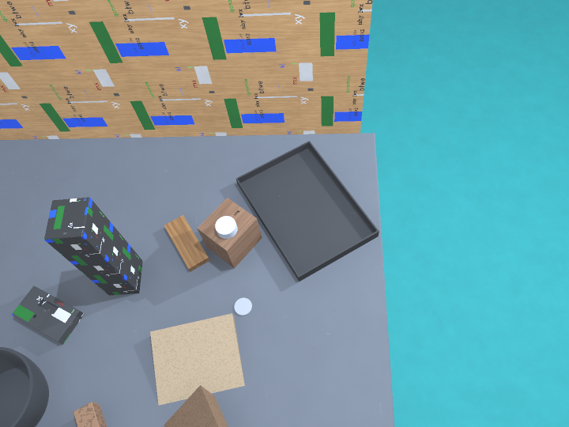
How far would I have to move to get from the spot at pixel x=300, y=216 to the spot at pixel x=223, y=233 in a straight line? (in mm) 141
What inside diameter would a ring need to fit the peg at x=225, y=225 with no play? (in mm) 29
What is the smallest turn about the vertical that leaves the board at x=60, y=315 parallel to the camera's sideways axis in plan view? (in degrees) 27
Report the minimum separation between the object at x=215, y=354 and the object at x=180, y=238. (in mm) 81
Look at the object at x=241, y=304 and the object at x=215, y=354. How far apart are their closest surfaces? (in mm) 6
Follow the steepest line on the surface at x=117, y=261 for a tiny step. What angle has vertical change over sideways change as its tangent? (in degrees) 90
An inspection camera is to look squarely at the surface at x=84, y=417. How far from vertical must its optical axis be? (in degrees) 0
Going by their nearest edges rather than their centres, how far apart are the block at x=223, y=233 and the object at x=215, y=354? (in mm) 72
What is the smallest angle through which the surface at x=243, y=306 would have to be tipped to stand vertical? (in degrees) 90
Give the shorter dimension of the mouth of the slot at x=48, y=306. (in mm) 11
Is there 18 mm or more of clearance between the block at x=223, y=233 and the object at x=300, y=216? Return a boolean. false
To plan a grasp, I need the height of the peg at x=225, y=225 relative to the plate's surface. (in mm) 14
